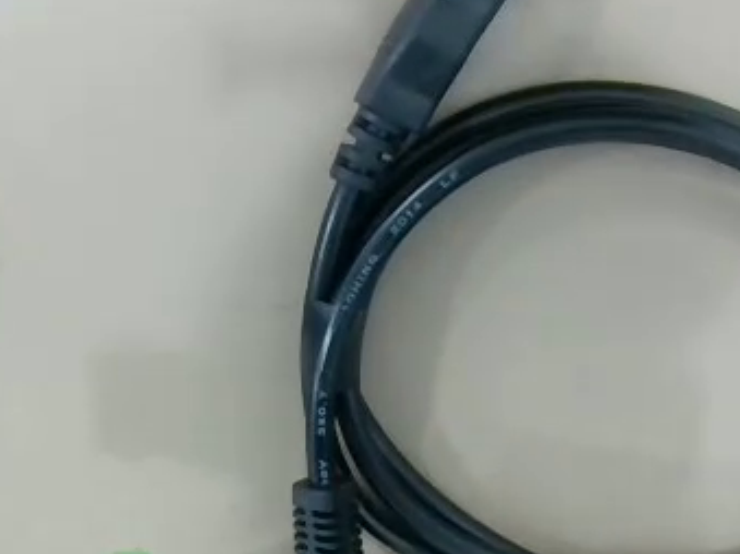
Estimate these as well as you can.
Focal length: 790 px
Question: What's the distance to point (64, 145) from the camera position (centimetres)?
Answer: 18.2 cm from the camera.

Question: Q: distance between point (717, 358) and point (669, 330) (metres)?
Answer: 0.015 m or so.

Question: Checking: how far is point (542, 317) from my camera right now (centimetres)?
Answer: The camera is 18.0 cm from point (542, 317).

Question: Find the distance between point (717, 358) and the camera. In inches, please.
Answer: 7.0 in.

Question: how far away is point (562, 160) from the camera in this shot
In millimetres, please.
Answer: Estimated at 173 mm.

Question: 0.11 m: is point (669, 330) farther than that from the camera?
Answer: yes

